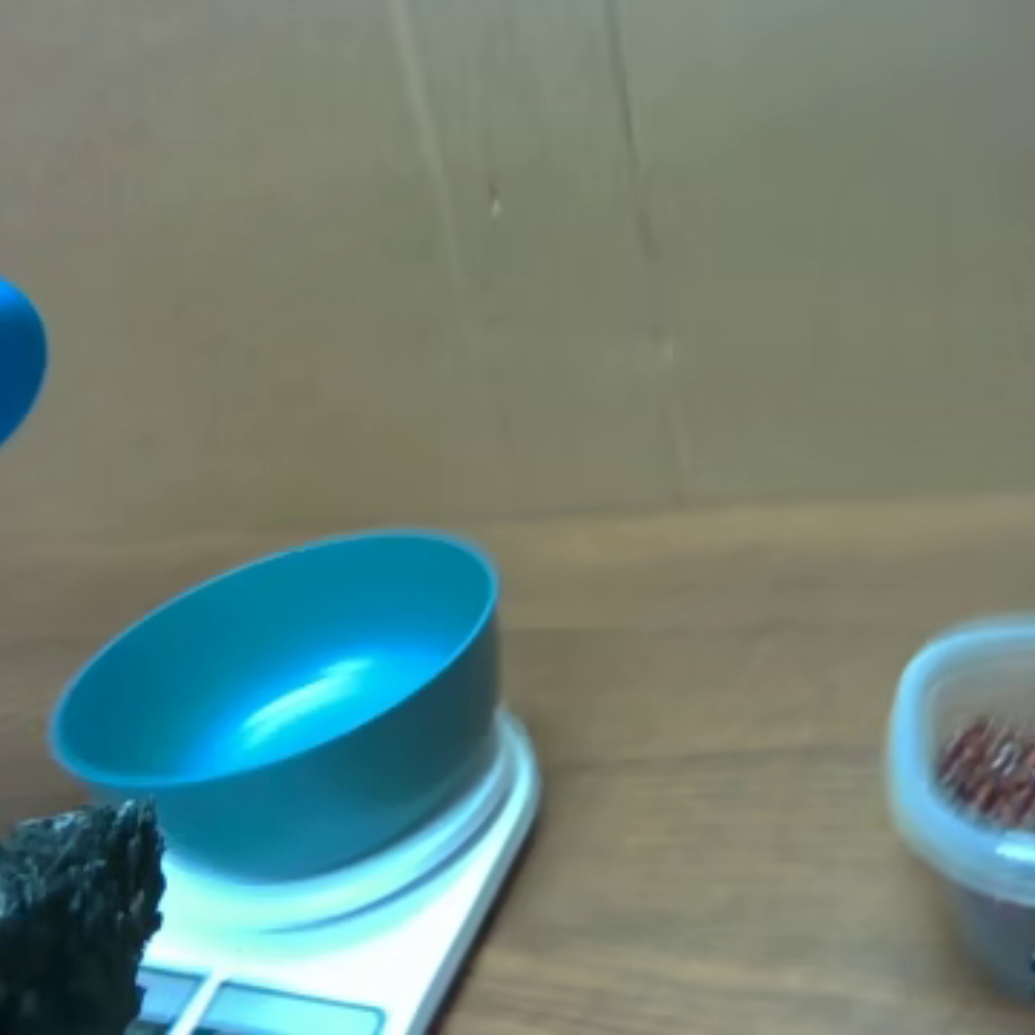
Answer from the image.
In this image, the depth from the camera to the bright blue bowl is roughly 42.0 cm.
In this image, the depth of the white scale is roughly 31.5 cm.
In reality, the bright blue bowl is 13.5 cm wide.
